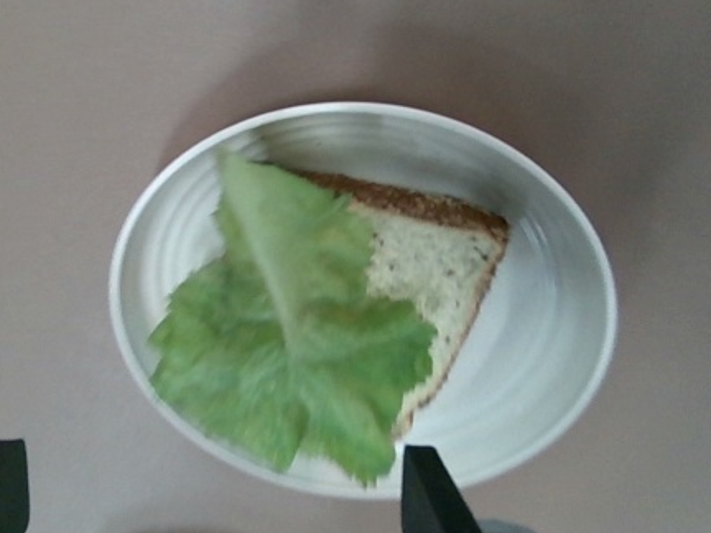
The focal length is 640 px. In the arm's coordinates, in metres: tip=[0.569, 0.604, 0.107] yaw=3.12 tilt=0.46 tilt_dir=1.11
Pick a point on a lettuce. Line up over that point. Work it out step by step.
Lettuce: pixel (282, 359)
Where the gripper would land: (278, 269)
Error right in the picture ≈ 0.002 m
Error up in the picture ≈ -0.043 m
Picture right, in the arm's axes = (cos(yaw), sin(yaw)) = (cos(3.12), sin(3.12)) = (-1.000, 0.022)
Picture up, in the arm's axes = (-sin(yaw), cos(yaw)) = (-0.022, -1.000)
Move = error right · picture right + error up · picture up = 0.002 · (-1.000, 0.022) + (-0.043) · (-0.022, -1.000) = (-0.001, 0.043) m
New position = tip + move = (0.569, 0.604) + (-0.001, 0.043) = (0.568, 0.647) m
Length of the move = √((-0.001)² + 0.043²) = 0.043 m
Lined up already (within 0.02 m)? 0.043 ≥ 0.02, so no
